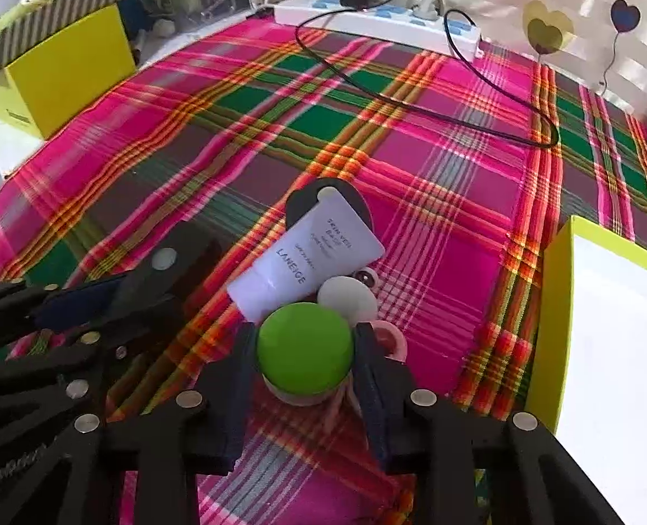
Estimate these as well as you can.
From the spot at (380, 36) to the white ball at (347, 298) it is 33.7 cm.
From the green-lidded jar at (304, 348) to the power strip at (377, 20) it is 36.6 cm.
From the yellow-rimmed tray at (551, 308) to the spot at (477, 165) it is 11.2 cm.
